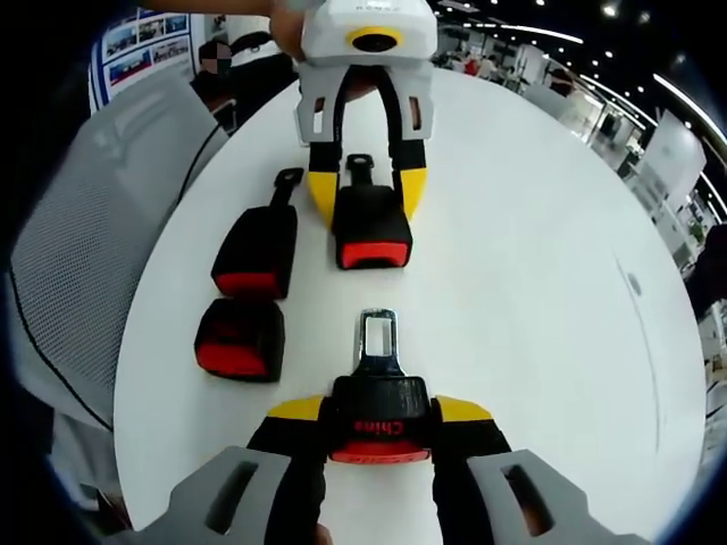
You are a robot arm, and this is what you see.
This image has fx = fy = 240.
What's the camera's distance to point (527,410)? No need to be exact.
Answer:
roughly 13 centimeters
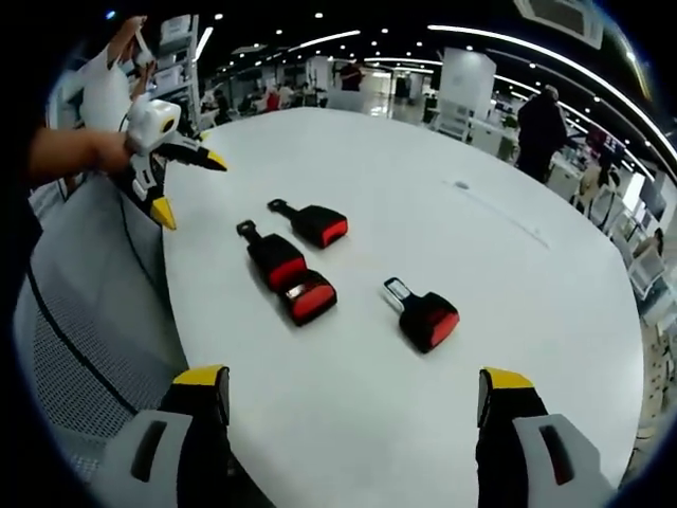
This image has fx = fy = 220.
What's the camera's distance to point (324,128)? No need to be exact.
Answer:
roughly 85 centimeters
